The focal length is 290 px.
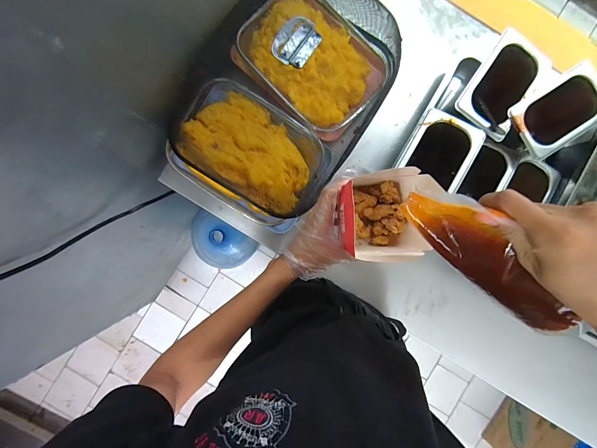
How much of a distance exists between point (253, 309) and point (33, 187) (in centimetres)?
34.7

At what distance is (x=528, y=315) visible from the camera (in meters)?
0.289

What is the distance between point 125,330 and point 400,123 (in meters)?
1.608

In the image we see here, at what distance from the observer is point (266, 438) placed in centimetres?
21.0

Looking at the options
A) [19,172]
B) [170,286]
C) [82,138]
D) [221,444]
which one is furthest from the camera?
[170,286]

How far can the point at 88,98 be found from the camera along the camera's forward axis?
38.6 cm

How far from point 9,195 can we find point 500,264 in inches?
23.01

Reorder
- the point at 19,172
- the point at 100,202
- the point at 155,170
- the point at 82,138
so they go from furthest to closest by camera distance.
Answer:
the point at 155,170 → the point at 100,202 → the point at 82,138 → the point at 19,172

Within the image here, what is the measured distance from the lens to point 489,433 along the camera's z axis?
155.3 centimetres

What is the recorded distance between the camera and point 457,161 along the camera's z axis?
0.528 metres

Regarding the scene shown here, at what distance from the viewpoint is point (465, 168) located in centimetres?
51.5

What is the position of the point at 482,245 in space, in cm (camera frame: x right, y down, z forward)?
(17.5, 2.0, 27.8)

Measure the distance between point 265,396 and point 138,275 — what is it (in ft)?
2.810

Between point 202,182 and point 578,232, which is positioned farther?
point 202,182

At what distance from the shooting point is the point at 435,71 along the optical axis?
2.165 ft

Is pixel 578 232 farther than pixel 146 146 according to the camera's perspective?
No

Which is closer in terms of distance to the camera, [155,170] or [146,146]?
[146,146]

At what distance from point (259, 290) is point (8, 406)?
1956 millimetres

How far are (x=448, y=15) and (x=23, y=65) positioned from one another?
32.21 inches

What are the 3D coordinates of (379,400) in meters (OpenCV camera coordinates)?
(0.073, 0.161, 0.266)

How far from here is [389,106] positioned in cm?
64.9

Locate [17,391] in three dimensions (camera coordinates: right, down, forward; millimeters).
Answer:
(-1468, 870, 1464)

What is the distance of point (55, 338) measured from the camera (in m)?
0.689
